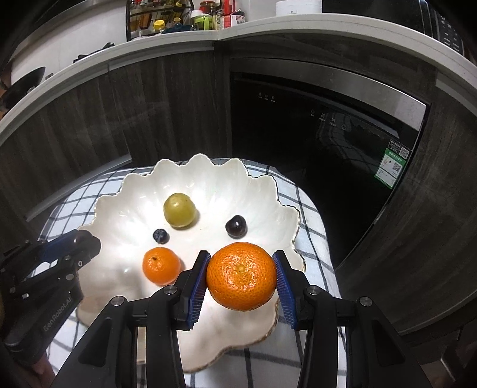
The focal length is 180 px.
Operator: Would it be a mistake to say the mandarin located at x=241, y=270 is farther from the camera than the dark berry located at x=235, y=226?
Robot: yes
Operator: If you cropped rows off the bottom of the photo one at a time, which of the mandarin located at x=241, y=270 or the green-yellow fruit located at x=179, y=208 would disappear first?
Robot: the mandarin
